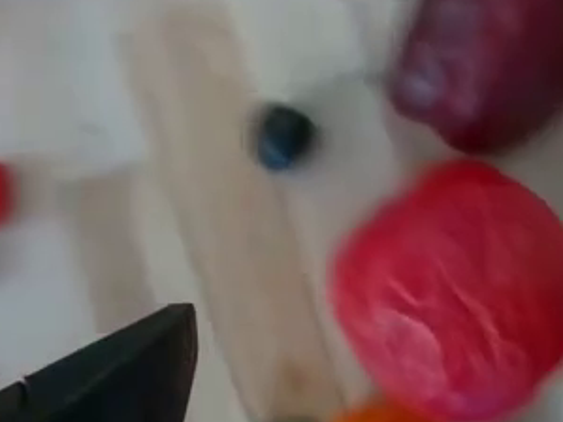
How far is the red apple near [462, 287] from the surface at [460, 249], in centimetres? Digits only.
1.1
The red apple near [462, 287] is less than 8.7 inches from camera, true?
yes
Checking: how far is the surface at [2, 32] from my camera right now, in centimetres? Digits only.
24.5
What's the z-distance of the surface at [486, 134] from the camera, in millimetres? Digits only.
181
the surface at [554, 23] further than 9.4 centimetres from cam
yes
